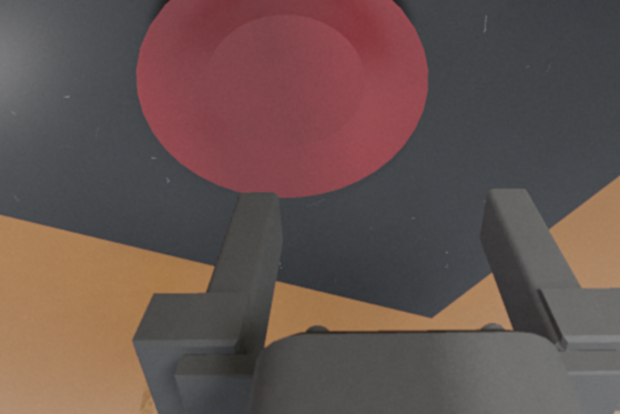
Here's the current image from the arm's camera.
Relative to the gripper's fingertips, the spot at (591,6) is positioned 0.169 m right, 0.015 m up and 0.240 m forward.
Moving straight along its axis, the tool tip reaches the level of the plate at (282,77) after 0.222 m.
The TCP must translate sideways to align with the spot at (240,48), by 0.088 m left.
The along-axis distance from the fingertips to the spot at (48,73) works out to 0.205 m.
